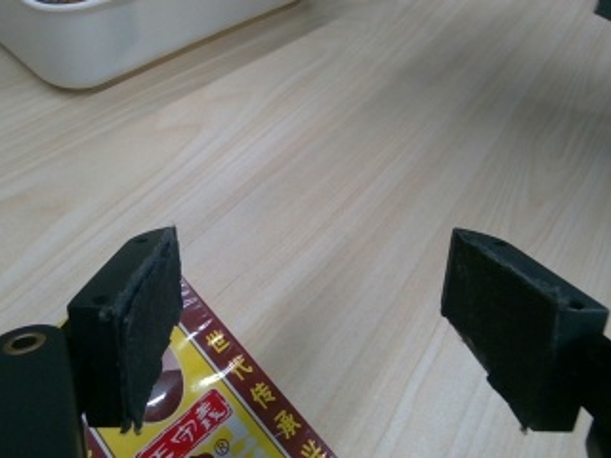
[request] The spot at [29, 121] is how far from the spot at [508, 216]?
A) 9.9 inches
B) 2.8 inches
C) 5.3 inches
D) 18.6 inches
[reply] A)
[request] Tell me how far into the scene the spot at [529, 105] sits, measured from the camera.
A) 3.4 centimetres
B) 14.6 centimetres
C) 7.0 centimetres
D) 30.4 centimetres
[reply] D)
